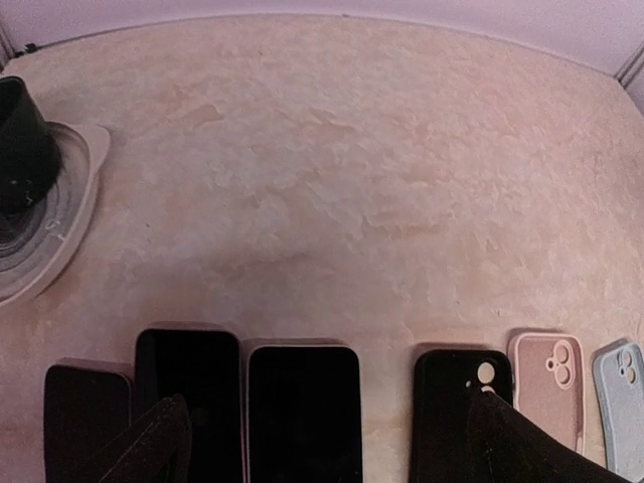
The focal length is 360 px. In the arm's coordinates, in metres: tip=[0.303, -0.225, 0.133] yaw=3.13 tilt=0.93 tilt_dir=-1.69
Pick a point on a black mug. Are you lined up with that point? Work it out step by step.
Black mug: at (30, 155)
Where the gripper would land if it went straight down: (298, 413)
Error right in the image: about -0.214 m
Error up in the image: about 0.157 m
Image right, in the arm's axes = (cos(yaw), sin(yaw)) = (cos(3.13), sin(3.13)) = (-1.000, 0.012)
Image up, in the arm's axes = (-sin(yaw), cos(yaw)) = (-0.012, -1.000)
Move = error right * image right + error up * image up = -0.214 * (-1.000, 0.012) + 0.157 * (-0.012, -1.000) = (0.212, -0.160) m
Target = tip + move = (0.303, -0.225) + (0.212, -0.160) = (0.515, -0.385) m
Distance to move = sqrt(0.212^2 + (-0.160)^2) = 0.266 m
Lined up (within 0.02 m)? 0.266 >= 0.02, so no
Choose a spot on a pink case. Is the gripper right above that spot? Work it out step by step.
Pink case: at (546, 359)
Where the gripper would land if it went straight down: (298, 413)
Error right in the image: about 0.200 m
Error up in the image: about 0.023 m
Image right, in the arm's axes = (cos(yaw), sin(yaw)) = (cos(3.13), sin(3.13)) = (-1.000, 0.012)
Image up, in the arm's axes = (-sin(yaw), cos(yaw)) = (-0.012, -1.000)
Move = error right * image right + error up * image up = 0.200 * (-1.000, 0.012) + 0.023 * (-0.012, -1.000) = (-0.200, -0.021) m
Target = tip + move = (0.303, -0.225) + (-0.200, -0.021) = (0.103, -0.246) m
Distance to move = sqrt((-0.200)^2 + (-0.021)^2) = 0.201 m
Lined up (within 0.02 m)? 0.201 >= 0.02, so no
